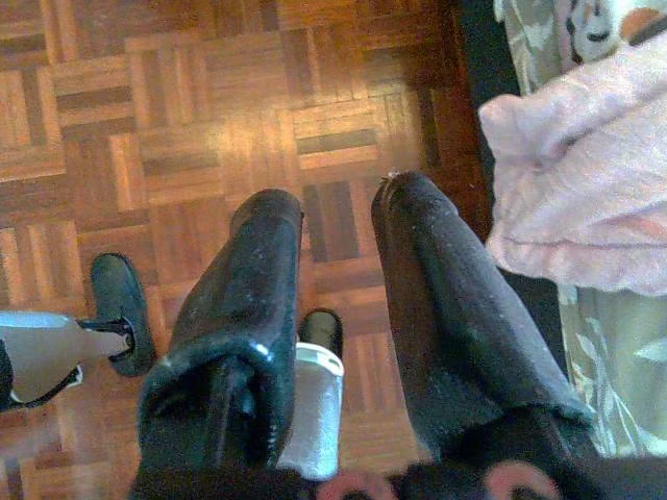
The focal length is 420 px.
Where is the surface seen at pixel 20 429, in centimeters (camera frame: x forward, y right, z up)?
(68.4, -50.6, -30.0)

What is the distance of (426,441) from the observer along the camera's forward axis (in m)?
0.07

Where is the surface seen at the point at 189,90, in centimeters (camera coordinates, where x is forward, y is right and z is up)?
(67.4, -22.8, 25.3)

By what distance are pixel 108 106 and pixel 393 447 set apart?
72.9 centimetres

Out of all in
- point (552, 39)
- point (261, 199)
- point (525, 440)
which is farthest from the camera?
point (552, 39)

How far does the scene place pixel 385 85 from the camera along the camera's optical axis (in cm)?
68.1

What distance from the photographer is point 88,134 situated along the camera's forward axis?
0.67 m

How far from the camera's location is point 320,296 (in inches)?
26.97

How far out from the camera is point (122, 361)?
2.155 ft

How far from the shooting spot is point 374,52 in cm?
68.0

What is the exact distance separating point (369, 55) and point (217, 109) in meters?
0.26

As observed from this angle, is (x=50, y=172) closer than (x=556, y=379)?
No

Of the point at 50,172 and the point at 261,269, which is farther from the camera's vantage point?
the point at 50,172

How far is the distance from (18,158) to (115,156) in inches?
6.18

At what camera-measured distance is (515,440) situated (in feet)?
0.22

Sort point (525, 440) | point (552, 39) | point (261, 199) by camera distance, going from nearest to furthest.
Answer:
point (525, 440) < point (261, 199) < point (552, 39)

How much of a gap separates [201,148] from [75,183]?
21.2 cm

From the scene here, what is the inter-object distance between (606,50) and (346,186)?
42.3cm

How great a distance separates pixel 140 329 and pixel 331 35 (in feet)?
1.85

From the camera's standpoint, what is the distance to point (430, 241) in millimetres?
68

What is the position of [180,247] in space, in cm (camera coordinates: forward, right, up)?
(67.8, -24.3, -0.2)

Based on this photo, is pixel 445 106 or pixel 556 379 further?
pixel 445 106

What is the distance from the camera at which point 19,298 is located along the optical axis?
67.8 cm
